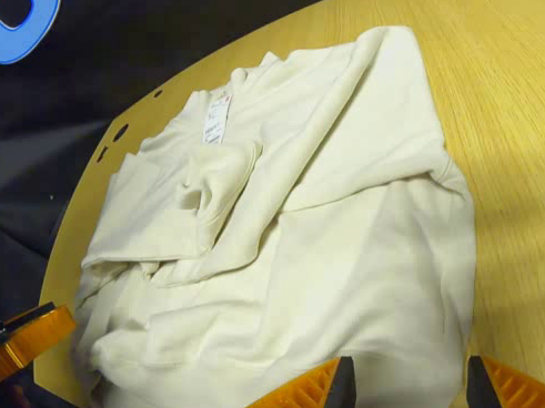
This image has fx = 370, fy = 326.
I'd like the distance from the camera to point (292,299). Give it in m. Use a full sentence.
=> The camera is separated from point (292,299) by 0.239m.
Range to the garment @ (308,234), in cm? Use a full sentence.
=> Along the camera's viewing axis, the garment @ (308,234) is 26.6cm out.
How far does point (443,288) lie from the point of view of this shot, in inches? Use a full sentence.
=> The estimated depth of point (443,288) from the camera is 7.0in.
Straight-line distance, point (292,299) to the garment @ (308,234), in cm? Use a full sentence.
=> The distance from point (292,299) to the garment @ (308,234) is 5.8cm.
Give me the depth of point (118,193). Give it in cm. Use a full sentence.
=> The distance between the lens and point (118,193) is 46.0cm.
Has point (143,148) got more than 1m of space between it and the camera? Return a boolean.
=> False
